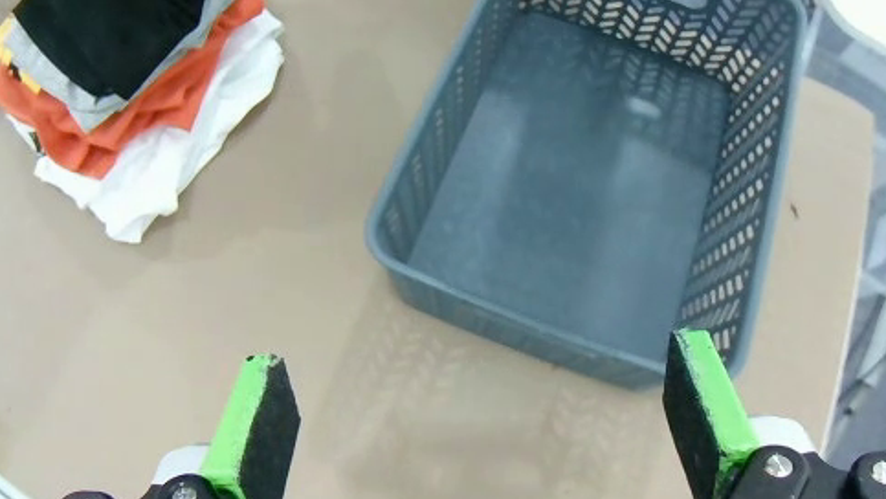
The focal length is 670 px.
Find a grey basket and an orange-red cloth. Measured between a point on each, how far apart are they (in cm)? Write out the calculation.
Grey basket: pixel (576, 204), depth ≈ 50.5 cm
Orange-red cloth: pixel (169, 103), depth ≈ 42.3 cm
Gap in the image plane ≈ 29.8 cm
Depth gap = 50.5 - 42.3 = 8.2 cm
Straight-line distance = √(gap in the image plane² + depth gap²) = √(29.8² + 8.2²) = 30.9 cm
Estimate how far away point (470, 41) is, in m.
0.42
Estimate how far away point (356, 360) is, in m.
0.45
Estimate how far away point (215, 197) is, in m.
0.48
